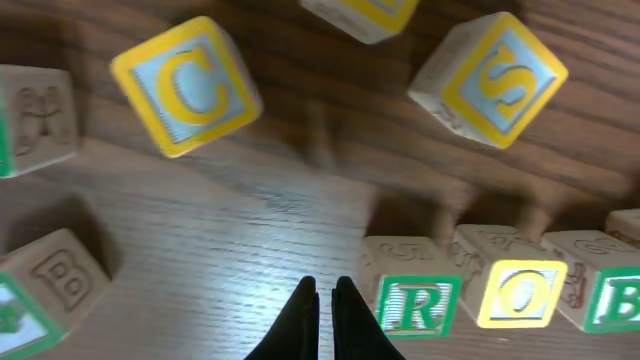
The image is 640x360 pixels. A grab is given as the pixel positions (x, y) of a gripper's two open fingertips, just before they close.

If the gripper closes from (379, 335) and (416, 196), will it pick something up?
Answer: Yes

